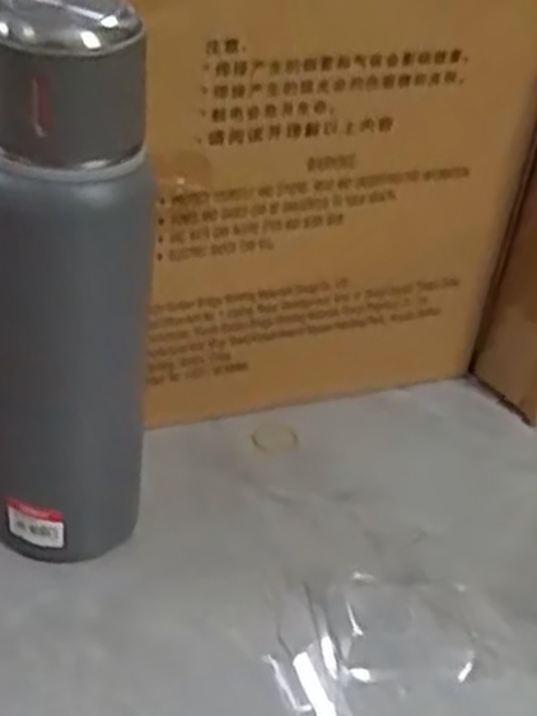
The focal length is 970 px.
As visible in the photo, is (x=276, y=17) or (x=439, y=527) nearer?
(x=276, y=17)

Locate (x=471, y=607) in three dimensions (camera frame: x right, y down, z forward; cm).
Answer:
(10.9, 13.6, 52.4)

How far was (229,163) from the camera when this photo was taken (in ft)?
1.807

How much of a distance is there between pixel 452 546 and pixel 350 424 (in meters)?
0.123

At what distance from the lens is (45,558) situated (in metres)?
0.512

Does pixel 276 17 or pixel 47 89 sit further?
pixel 276 17

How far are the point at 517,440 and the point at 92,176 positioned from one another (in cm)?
37.5

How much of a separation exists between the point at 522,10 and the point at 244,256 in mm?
200

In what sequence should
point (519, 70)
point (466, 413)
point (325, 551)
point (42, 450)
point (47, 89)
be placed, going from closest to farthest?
point (47, 89), point (42, 450), point (325, 551), point (519, 70), point (466, 413)

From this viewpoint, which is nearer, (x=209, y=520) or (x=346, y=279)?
(x=209, y=520)

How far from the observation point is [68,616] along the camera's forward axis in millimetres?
483

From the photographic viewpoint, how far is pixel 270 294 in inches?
24.10

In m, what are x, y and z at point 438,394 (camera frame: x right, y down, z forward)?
(0.117, 0.028, 0.693)

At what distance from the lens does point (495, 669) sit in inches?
19.36

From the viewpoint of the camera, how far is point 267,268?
1.970ft

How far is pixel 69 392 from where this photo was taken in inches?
18.54

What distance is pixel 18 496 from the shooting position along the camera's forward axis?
19.47 inches

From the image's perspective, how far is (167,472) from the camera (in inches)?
23.04

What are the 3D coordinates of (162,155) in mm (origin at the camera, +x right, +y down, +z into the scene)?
(-57, -104, 525)

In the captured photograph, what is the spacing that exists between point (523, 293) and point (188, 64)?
28.6cm

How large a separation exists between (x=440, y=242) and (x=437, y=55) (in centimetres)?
12.0

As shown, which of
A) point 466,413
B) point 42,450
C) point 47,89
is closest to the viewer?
point 47,89

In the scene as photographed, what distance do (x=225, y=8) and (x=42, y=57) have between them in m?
0.156
